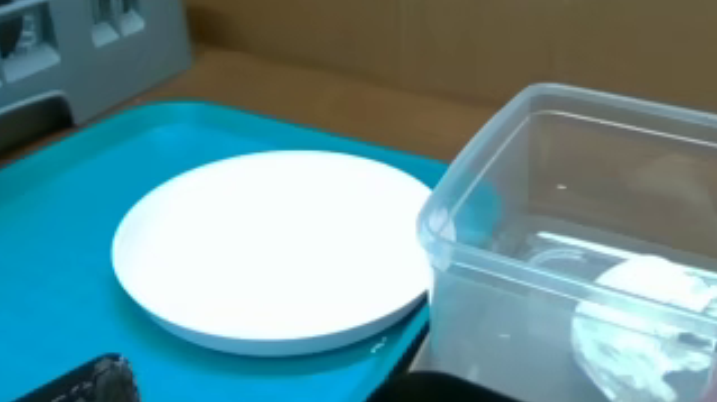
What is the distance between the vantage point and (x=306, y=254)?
1.434ft

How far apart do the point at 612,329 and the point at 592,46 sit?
37.2cm

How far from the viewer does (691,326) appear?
9.59 inches

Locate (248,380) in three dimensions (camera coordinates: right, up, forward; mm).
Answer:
(-49, -83, 364)

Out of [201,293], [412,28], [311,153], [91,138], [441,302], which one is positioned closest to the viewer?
[441,302]

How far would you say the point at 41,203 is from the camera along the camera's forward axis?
0.499m

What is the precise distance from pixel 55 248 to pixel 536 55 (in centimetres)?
38.9

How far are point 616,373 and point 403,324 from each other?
13.3 centimetres

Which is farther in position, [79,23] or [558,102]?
[79,23]

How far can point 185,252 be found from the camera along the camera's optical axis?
1.423 feet

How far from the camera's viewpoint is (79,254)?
0.452 meters

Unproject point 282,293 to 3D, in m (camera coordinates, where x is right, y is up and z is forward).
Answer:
(-0.038, -0.048, 0.409)

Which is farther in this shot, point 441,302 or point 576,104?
point 576,104

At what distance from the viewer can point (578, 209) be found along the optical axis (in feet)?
1.409

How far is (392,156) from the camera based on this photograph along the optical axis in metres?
0.530

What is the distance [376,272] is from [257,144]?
18.9cm

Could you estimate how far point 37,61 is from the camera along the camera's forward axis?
1.832 feet

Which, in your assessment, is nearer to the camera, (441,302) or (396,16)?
(441,302)

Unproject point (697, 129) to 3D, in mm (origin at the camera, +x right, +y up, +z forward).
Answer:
(185, 38, 373)

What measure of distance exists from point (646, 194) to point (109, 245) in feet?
1.033

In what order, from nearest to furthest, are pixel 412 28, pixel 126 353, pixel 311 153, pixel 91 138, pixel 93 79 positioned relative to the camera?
pixel 126 353
pixel 311 153
pixel 91 138
pixel 93 79
pixel 412 28

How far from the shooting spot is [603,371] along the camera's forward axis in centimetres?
28.5

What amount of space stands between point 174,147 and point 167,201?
11.6 cm
